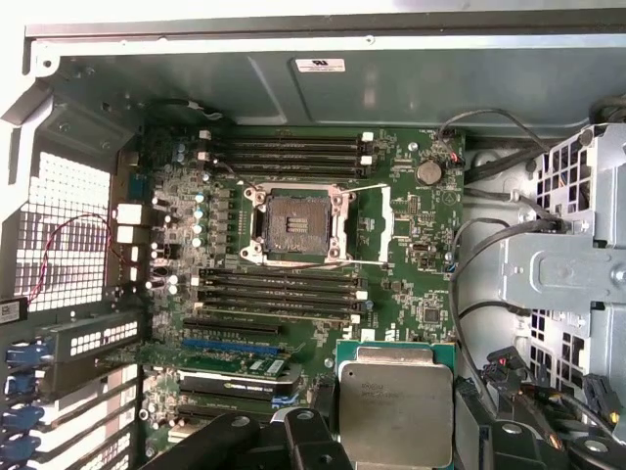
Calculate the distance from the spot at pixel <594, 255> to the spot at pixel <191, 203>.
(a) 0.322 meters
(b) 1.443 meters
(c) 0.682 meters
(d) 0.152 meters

(a) 0.322 meters

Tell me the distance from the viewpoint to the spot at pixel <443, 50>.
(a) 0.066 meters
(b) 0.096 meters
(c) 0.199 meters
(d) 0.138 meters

(c) 0.199 meters

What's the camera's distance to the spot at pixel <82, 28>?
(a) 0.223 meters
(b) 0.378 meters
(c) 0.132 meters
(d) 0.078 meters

(a) 0.223 meters

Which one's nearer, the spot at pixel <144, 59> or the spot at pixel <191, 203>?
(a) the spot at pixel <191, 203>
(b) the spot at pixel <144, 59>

(b) the spot at pixel <144, 59>

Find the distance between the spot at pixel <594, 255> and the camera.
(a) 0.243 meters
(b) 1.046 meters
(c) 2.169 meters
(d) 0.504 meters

(a) 0.243 meters

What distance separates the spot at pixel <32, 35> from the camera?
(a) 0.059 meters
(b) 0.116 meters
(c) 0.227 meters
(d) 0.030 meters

(c) 0.227 meters

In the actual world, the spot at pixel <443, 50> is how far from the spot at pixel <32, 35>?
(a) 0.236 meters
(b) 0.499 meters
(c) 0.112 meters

(a) 0.236 meters

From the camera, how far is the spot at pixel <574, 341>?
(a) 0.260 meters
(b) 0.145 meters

(a) 0.260 meters

